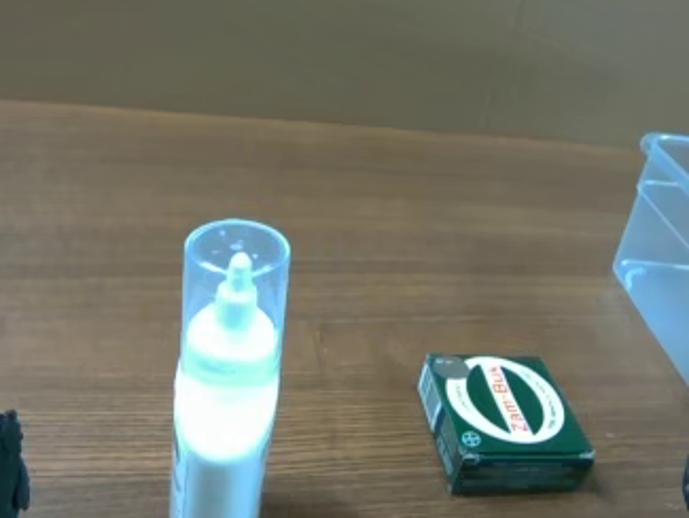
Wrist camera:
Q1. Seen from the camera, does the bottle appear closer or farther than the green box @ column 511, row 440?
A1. closer

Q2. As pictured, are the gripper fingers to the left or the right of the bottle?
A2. right

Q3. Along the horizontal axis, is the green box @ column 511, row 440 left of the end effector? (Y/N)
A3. N

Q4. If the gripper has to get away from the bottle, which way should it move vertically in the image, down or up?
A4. up

